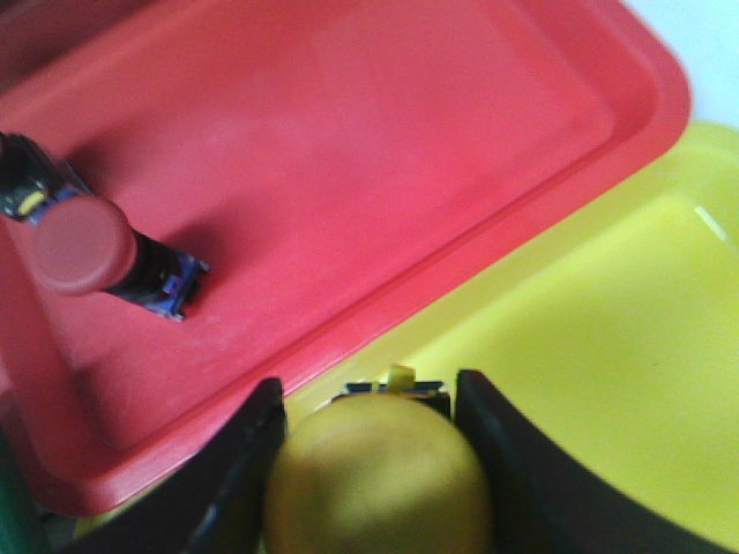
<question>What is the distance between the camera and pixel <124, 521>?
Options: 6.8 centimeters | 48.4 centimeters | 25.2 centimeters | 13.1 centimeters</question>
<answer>6.8 centimeters</answer>
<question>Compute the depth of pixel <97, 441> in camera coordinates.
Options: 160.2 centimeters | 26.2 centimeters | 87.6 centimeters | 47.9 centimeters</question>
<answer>26.2 centimeters</answer>
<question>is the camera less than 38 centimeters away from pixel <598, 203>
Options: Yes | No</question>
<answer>Yes</answer>
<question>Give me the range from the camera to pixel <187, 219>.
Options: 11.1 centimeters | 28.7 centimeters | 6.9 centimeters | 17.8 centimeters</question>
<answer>28.7 centimeters</answer>
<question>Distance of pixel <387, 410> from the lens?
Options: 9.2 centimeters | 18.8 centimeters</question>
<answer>9.2 centimeters</answer>
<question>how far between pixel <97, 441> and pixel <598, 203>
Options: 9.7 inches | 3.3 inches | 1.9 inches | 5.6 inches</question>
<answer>9.7 inches</answer>
